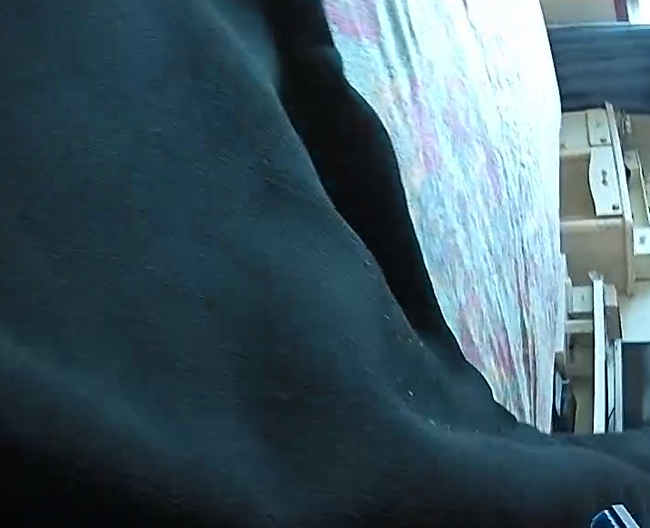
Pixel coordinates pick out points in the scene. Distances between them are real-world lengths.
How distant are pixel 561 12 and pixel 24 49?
3539mm

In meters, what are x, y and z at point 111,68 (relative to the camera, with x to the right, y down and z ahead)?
(-0.049, -0.046, 0.115)

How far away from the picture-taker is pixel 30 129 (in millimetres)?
96

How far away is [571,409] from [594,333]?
33.1 cm

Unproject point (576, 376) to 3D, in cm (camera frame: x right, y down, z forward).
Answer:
(103.4, 44.3, 208.5)

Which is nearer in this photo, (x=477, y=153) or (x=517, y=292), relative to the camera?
(x=477, y=153)

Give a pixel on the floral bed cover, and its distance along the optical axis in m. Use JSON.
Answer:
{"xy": [448, 75], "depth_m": 0.409}

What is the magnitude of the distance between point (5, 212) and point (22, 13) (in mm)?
43

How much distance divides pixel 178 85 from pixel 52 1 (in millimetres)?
40

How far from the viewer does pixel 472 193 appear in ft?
1.435

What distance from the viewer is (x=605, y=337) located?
2.019 meters

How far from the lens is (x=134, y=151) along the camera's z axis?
0.117 meters

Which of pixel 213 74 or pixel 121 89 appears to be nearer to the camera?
pixel 121 89

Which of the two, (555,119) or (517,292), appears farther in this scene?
(555,119)

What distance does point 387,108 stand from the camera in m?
0.281

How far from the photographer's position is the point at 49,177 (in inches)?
3.87

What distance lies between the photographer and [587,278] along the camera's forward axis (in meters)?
2.425

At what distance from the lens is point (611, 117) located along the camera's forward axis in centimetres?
287.5

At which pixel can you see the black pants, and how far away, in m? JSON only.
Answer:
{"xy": [31, 192], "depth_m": 0.095}
